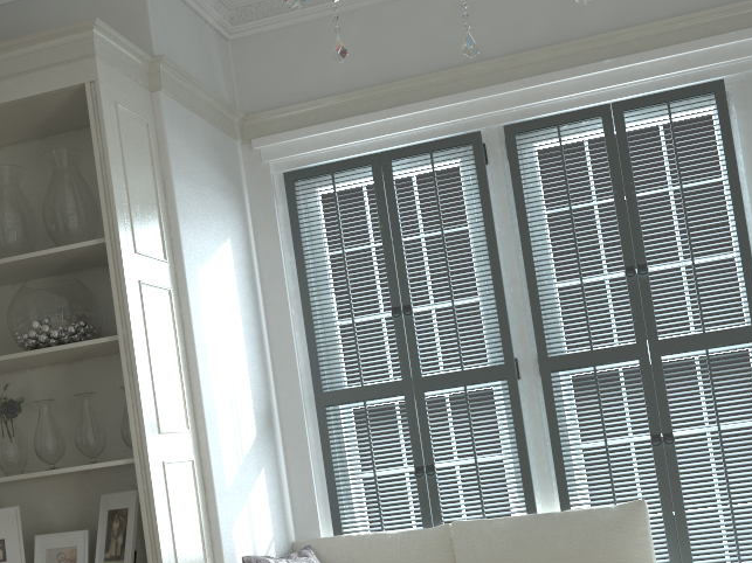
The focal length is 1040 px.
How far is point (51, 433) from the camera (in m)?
3.618
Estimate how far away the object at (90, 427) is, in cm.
363.3
